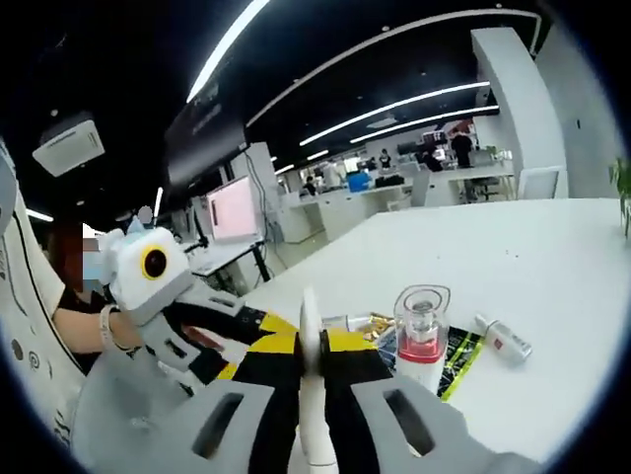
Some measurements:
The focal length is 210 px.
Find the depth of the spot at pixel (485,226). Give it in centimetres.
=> ~53.3cm
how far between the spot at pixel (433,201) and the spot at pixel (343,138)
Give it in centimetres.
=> ~361.7cm
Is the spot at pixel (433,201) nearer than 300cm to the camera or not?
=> yep
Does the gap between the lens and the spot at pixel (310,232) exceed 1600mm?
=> yep
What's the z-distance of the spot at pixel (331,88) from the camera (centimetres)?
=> ~289.0cm
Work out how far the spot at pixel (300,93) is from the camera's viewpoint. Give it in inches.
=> ~115.2in
